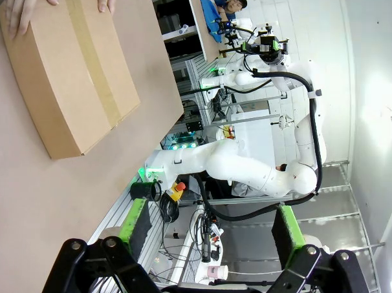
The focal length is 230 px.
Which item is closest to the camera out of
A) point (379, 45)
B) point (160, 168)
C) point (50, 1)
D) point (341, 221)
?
point (50, 1)

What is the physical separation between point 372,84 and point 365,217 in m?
1.679

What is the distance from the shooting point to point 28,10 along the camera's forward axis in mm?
270

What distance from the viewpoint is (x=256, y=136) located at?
205.0 centimetres

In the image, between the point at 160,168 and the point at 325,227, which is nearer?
the point at 160,168

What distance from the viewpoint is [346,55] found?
2553 millimetres

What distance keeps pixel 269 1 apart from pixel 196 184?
2689 millimetres

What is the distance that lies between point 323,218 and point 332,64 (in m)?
2.064

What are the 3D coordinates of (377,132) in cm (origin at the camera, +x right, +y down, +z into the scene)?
(208.3, -18.9, 211.7)

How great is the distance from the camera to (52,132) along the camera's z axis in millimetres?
381

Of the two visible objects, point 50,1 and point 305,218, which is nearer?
point 50,1

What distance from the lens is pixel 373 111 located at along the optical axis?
218.0 cm

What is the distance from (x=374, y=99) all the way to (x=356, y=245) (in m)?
1.743

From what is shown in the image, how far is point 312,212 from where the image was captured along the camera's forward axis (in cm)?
270.9

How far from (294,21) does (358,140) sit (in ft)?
6.006

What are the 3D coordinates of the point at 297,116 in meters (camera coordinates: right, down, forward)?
(1.457, -0.434, 3.118)

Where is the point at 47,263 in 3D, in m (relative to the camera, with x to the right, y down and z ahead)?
(-0.293, 0.225, 0.351)

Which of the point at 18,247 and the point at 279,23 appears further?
the point at 279,23

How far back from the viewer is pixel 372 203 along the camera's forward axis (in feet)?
7.253

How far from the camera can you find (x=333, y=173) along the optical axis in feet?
10.457

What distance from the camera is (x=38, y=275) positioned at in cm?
32.1

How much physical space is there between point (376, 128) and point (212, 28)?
2.117 meters

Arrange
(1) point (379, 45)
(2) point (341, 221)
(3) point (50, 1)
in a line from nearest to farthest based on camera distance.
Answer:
1. (3) point (50, 1)
2. (1) point (379, 45)
3. (2) point (341, 221)
